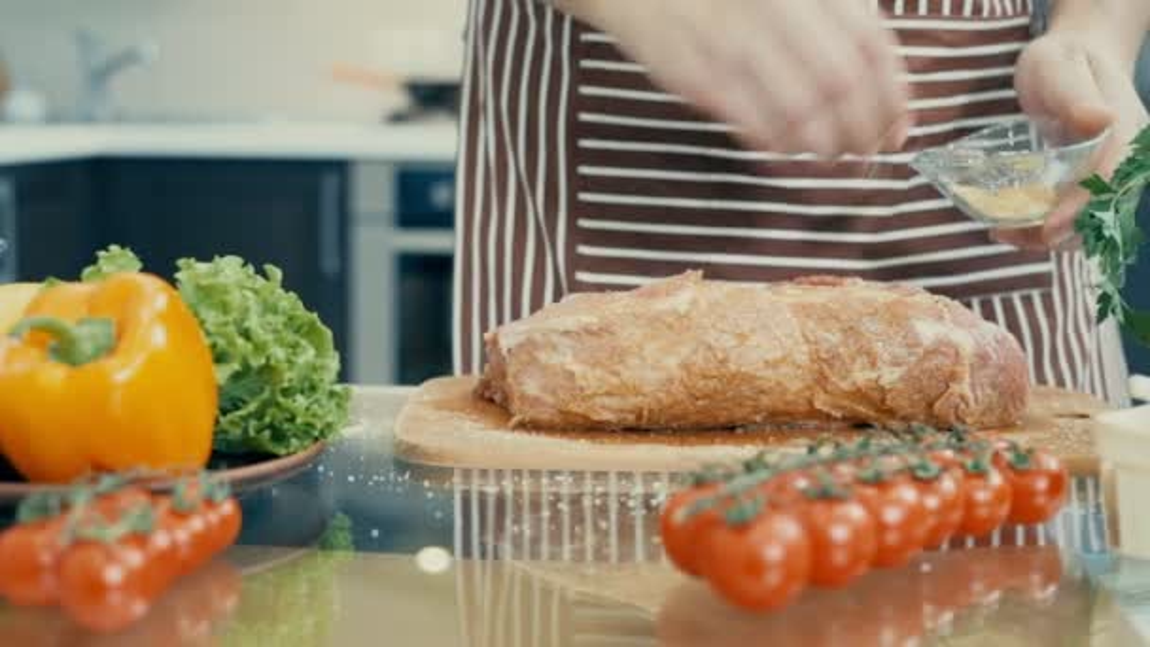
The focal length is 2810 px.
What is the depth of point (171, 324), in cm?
124.4
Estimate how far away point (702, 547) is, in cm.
108.9
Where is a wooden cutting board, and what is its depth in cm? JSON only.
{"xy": [498, 445], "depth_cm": 141.6}
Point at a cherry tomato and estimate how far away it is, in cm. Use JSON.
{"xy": [759, 560], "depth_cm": 107.5}
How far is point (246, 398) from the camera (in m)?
1.330
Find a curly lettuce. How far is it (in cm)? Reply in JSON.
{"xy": [256, 354], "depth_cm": 132.6}
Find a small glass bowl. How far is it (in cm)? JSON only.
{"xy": [1010, 171], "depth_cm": 154.2}
